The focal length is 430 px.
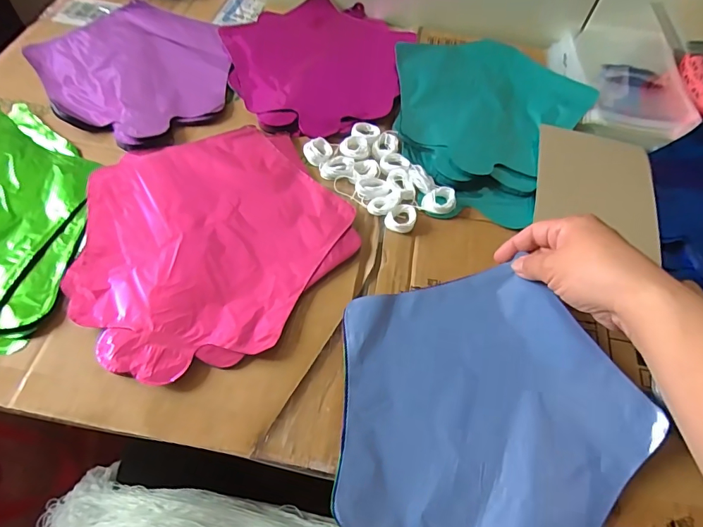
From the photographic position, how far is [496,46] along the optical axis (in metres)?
0.589

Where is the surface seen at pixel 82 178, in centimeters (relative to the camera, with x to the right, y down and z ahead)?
(-25.7, -8.1, 41.0)

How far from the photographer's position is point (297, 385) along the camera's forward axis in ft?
1.086

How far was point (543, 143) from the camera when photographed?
476 mm

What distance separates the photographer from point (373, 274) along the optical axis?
1.271ft

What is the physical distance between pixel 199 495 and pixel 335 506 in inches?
9.64

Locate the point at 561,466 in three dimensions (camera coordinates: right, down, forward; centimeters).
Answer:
(15.3, 14.8, 31.2)

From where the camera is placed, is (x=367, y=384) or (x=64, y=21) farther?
(x=64, y=21)

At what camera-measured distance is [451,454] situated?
31.2cm

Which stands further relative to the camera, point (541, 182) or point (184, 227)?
point (541, 182)

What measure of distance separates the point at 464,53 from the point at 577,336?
406 mm

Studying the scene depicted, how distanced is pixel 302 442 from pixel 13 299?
0.850 feet

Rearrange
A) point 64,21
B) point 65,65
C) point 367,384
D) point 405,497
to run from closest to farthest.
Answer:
point 405,497 → point 367,384 → point 65,65 → point 64,21

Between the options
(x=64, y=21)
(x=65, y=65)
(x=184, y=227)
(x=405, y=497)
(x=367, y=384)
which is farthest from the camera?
(x=64, y=21)

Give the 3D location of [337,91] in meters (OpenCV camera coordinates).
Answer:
(-0.017, -0.208, 0.518)

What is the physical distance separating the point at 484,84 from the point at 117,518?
634mm

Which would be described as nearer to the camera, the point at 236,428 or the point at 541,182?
the point at 236,428

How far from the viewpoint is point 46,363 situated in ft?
1.074

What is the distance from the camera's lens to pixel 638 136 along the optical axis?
1.636 ft

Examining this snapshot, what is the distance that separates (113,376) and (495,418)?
28.9cm

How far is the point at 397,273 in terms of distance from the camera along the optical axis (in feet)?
1.271

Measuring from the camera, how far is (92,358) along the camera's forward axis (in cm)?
32.6

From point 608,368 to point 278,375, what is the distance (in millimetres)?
256
